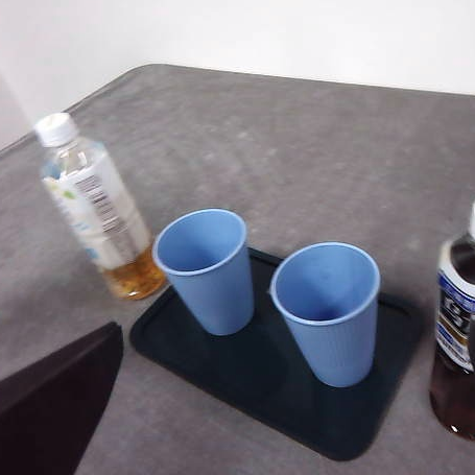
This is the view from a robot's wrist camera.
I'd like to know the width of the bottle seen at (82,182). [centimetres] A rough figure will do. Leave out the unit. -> 6
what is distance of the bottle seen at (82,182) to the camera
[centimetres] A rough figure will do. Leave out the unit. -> 41
